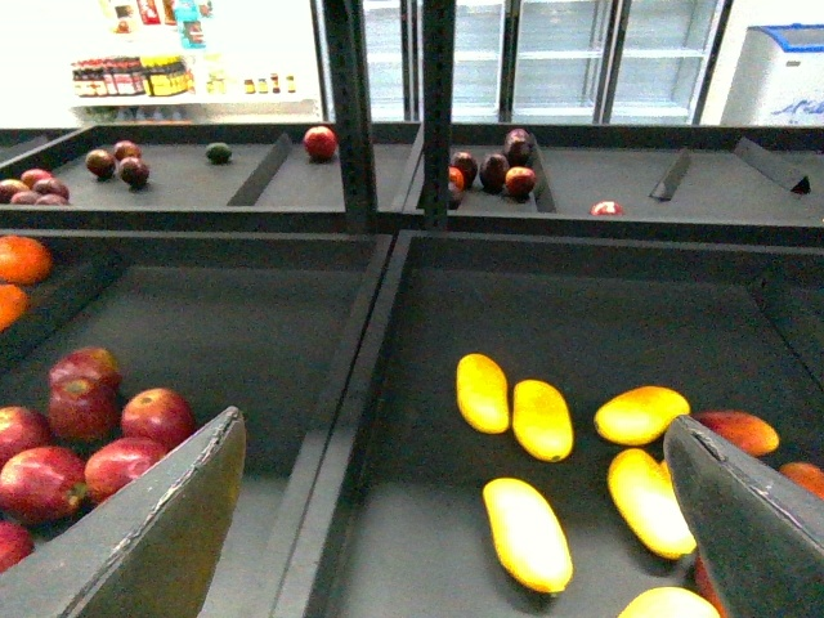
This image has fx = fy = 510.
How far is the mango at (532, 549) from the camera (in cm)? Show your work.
Real size ≈ 10.5 cm
Endpoints: (514, 479), (543, 593)
Apparent size = sqrt((543 - 514)^2 + (593 - 479)^2) = 118 px
Distance from the camera = focal length * real size / apparent size = 510 * 10.5 / 118 = 45.4 cm
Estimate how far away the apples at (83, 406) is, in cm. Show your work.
Real size ≈ 7.4 cm
Endpoints: (83, 377), (83, 440)
Apparent size = 440 - 377 = 63 px
Distance from the camera = focal length * real size / apparent size = 510 * 7.4 / 63 = 59.9 cm
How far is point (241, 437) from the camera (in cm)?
9.7
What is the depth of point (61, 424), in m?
0.588
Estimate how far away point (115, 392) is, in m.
0.666
